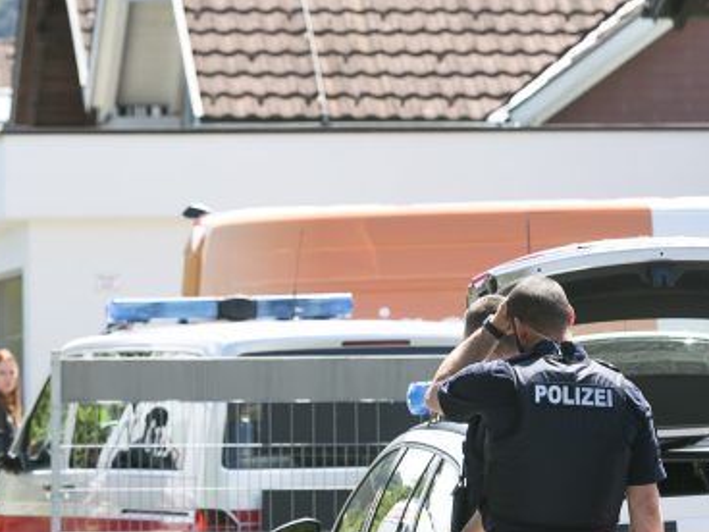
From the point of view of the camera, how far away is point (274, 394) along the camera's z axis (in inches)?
636

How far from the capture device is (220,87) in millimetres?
29784

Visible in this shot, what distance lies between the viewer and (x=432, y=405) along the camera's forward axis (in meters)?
12.4

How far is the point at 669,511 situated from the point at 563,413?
1964mm

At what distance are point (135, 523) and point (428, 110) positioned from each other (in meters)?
13.9

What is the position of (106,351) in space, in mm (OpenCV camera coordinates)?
(-1289, 446, 17646)

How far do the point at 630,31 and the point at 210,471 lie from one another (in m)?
14.8

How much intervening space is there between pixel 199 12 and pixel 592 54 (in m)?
3.53

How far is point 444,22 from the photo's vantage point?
30840 mm

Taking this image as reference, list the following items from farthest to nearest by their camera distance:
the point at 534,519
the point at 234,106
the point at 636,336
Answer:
the point at 234,106 > the point at 636,336 > the point at 534,519

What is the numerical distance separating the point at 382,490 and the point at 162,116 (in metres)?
23.6

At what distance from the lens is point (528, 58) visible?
100 feet

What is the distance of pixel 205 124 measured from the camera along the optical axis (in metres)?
29.5

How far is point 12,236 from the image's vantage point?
28.6m

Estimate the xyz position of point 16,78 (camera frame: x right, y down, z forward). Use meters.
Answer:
(-3.93, -2.19, 39.41)

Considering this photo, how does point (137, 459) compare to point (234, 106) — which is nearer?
point (137, 459)

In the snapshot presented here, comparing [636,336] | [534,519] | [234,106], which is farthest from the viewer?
[234,106]

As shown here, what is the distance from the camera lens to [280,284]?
70.7ft

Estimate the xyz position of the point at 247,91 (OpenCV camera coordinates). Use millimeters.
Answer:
(-936, -1527, 29746)

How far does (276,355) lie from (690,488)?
171 inches

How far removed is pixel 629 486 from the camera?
10.5 metres
